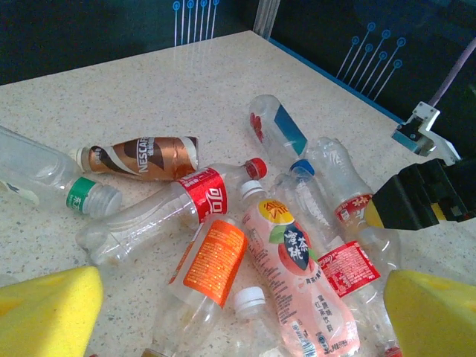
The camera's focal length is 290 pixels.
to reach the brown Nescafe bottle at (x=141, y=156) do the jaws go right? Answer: nope
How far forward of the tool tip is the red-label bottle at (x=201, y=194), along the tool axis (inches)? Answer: 8.3 inches
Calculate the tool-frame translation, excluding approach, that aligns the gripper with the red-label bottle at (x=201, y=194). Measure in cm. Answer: left 4.6 centimeters and down 9.0 centimeters
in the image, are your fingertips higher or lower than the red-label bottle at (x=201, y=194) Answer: lower
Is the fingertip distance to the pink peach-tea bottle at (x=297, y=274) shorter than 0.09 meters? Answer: nope
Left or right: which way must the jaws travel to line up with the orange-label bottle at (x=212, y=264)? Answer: left
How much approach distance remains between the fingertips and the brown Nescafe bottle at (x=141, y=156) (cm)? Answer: 25.8 centimeters
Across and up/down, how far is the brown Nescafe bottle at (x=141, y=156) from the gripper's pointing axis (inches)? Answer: left 4.9 inches and down 2.6 inches
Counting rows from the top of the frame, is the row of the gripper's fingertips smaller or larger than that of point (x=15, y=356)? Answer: smaller
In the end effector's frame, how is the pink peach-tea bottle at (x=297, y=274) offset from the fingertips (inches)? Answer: right 2.2 inches, down 5.6 inches and forward 5.7 inches
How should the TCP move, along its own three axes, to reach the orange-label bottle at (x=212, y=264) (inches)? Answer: left 1.1 inches, down 4.9 inches and forward 5.5 inches
